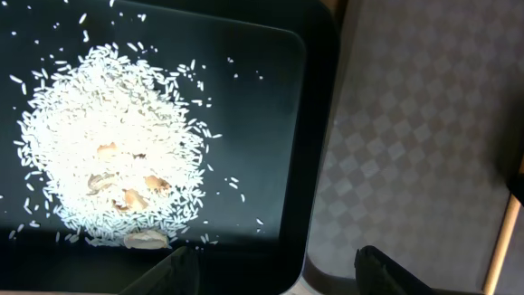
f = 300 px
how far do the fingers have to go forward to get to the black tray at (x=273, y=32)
I'd say 14.4 centimeters.
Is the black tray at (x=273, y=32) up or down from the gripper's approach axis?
Go up.
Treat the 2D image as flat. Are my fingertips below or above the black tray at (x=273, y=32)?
The fingertips appear below the black tray at (x=273, y=32) in the 2D image.
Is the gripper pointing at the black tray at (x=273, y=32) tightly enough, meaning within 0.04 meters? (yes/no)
No.
